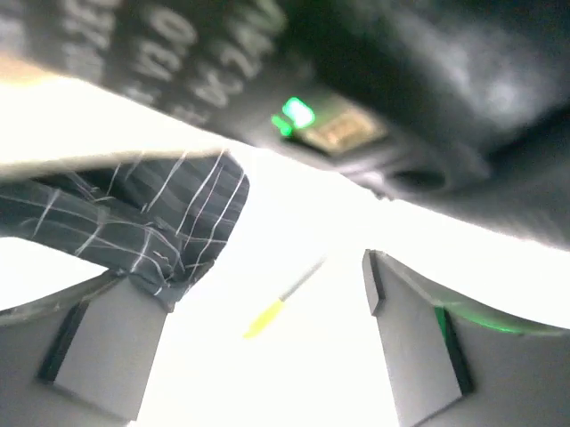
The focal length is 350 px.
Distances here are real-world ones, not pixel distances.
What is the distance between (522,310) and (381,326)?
0.355 metres

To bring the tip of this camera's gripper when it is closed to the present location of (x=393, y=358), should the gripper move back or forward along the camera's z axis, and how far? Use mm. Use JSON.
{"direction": "back", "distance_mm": 33}

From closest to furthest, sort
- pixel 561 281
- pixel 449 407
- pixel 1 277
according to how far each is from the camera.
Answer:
pixel 449 407
pixel 1 277
pixel 561 281

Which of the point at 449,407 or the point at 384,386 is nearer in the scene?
the point at 449,407

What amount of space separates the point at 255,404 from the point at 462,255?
0.226m

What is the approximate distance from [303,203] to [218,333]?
110mm

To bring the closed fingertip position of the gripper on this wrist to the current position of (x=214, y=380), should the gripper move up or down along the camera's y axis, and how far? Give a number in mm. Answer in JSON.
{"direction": "down", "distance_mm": 104}

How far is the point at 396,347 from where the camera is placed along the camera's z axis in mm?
112

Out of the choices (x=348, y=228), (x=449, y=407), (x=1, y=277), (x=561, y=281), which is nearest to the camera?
(x=449, y=407)

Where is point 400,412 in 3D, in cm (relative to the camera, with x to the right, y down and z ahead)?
(3.6, 6.2, 10.9)

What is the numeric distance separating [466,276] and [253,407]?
9.03 inches

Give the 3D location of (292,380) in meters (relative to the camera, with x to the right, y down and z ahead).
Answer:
(0.006, 0.134, 0.285)

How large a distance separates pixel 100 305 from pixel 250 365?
19.8 cm

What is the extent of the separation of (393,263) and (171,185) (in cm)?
12.7

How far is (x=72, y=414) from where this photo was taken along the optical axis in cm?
8.2

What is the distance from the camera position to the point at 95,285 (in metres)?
0.099

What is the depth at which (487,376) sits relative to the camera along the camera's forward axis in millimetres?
62

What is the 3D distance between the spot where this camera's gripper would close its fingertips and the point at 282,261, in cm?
10.4

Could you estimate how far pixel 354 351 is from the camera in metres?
0.304

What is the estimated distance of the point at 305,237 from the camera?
0.255 m

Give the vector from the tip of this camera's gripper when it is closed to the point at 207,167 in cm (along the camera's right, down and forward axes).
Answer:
(-4.0, -4.6, 6.0)

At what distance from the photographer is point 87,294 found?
9.2 cm

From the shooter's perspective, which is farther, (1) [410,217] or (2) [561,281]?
(2) [561,281]

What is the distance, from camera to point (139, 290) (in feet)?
0.387

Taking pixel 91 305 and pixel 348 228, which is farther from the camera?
pixel 348 228

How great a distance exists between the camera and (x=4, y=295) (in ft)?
0.625

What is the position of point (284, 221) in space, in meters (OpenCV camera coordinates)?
(0.000, 0.003, 0.245)
